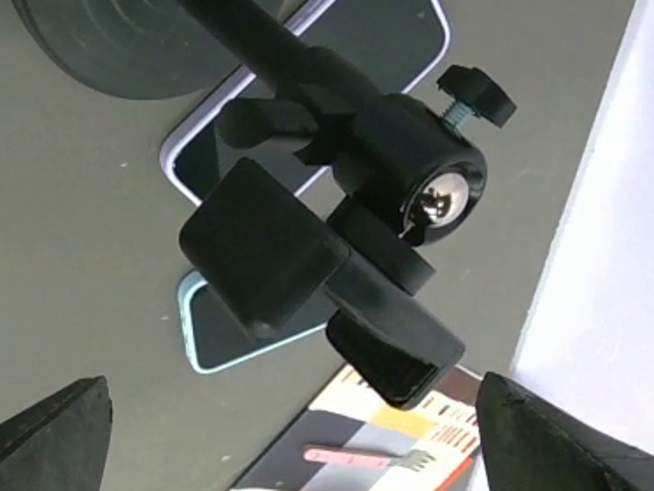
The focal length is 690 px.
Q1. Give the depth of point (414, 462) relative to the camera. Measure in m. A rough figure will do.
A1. ~0.69 m

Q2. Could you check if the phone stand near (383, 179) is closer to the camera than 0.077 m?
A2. no

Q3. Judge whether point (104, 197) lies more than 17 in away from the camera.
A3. no

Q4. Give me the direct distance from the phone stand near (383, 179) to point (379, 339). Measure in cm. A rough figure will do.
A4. ~4 cm

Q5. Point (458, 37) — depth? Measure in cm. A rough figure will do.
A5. ~38 cm

